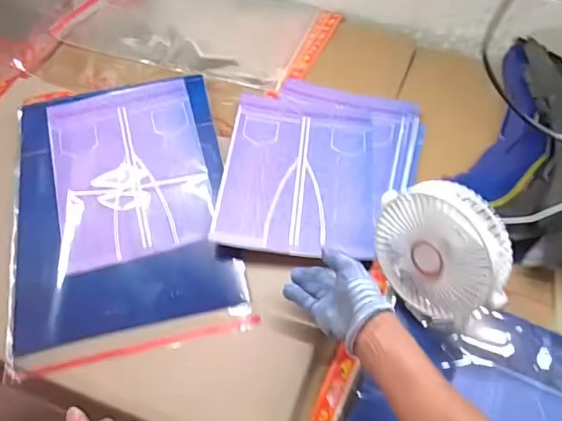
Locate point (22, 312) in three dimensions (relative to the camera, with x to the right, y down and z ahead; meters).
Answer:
(-0.316, 0.124, 0.598)

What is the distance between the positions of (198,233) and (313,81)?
367 millimetres

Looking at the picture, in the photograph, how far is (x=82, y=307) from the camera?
0.60 metres

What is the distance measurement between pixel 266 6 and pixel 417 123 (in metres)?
0.43

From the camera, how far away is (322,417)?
21.30 inches

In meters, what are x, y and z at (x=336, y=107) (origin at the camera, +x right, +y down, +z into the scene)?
(0.092, -0.170, 0.787)

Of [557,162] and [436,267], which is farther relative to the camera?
[557,162]

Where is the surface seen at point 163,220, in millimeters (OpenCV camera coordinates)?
(-159, 13, 659)

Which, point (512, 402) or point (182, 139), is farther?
point (182, 139)

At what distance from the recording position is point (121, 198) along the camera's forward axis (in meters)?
0.67

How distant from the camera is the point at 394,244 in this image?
545 millimetres

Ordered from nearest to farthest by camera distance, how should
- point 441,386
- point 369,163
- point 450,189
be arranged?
point 441,386 < point 450,189 < point 369,163

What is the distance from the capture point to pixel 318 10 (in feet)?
3.28

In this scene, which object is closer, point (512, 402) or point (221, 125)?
point (512, 402)

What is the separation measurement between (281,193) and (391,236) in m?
0.19

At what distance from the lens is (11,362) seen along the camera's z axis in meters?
0.57

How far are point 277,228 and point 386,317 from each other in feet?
0.72

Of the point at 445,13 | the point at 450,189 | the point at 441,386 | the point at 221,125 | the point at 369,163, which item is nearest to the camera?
the point at 441,386

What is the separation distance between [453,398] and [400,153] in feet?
1.38

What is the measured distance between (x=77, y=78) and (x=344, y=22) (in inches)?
20.64

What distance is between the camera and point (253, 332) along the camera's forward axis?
585 millimetres

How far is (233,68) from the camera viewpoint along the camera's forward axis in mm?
853

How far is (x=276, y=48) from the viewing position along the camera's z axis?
0.90m
